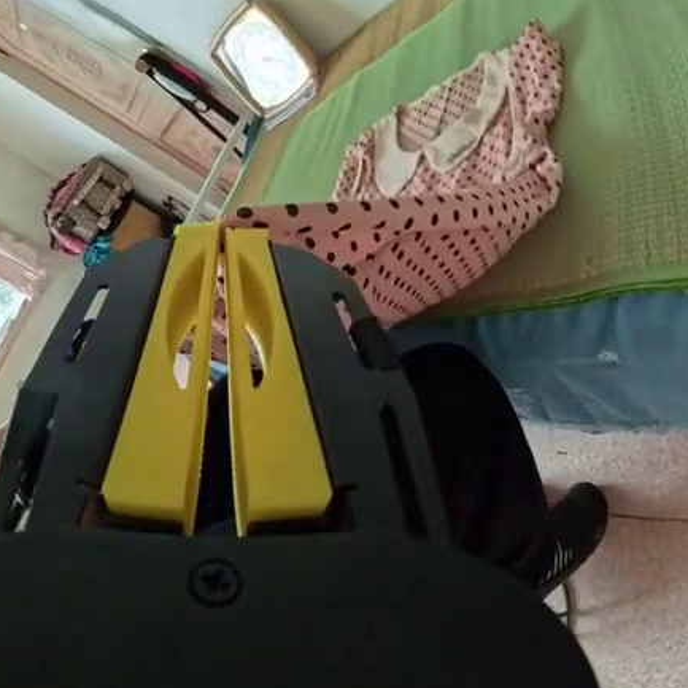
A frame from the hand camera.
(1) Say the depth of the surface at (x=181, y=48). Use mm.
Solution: 1636
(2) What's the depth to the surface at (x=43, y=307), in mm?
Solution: 3324
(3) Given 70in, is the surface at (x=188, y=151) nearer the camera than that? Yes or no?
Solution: no
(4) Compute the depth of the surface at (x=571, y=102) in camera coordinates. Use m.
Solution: 0.544
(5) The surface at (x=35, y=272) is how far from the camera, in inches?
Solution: 125.8
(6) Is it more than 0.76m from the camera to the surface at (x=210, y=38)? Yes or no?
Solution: yes
